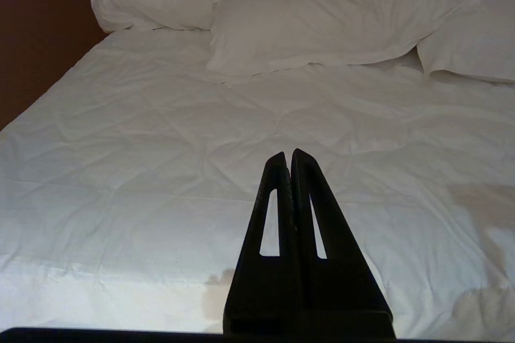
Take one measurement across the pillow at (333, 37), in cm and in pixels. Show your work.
Physical span ≈ 60.4 cm
Edges: (213, 37), (422, 37)
Span in pixels = 422 - 213 = 209 px
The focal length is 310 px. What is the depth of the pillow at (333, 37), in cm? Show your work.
Distance = focal length × physical span / span in pixels = 310 × 60.4 / 209 = 89.6 cm
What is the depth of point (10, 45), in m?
1.487
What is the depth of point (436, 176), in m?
0.588
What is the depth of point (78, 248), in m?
0.511
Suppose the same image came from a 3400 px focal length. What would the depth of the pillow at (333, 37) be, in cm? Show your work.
Distance = focal length × physical span / span in pixels = 3400 × 60.4 / 209 = 982.6 cm
